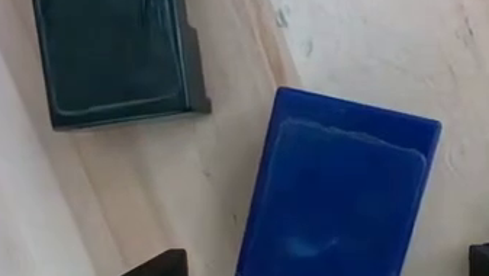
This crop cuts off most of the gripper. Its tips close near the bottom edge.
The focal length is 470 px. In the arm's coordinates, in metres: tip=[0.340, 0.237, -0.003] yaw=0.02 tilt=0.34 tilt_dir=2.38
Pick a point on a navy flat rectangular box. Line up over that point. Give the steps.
Navy flat rectangular box: pixel (327, 243)
Spot straight below the gripper: (341, 271)
Gap right in the image ≈ -0.002 m
Gap up in the image ≈ 0.009 m
Image right, in the arm's axes = (cos(yaw), sin(yaw)) = (cos(0.02), sin(0.02)) = (1.000, 0.020)
Image up, in the arm's axes = (-sin(yaw), cos(yaw)) = (-0.020, 1.000)
Move = gap right · image right + gap up · image up = -0.002 · (1.000, 0.020) + 0.009 · (-0.020, 1.000) = (-0.002, 0.009) m
Goal = tip + move = (0.340, 0.237) + (-0.002, 0.009) = (0.338, 0.246) m
Distance to move = √((-0.002)² + 0.009²) = 0.009 m
Lined up before the move (within 0.02 m)? 0.009 < 0.02, so yes
